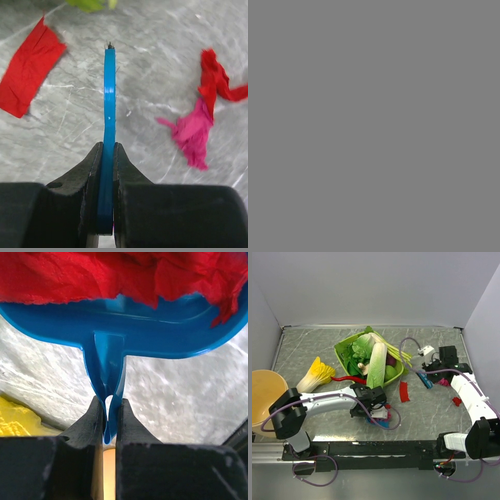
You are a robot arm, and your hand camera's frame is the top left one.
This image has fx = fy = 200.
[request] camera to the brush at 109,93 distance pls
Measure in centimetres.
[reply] About 14.5 cm from the camera.
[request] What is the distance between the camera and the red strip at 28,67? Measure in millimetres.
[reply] Its depth is about 246 mm.
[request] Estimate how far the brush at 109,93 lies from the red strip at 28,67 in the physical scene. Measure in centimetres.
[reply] Roughly 15.0 cm.
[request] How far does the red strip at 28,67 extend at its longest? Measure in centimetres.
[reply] Maybe 11.5 cm.
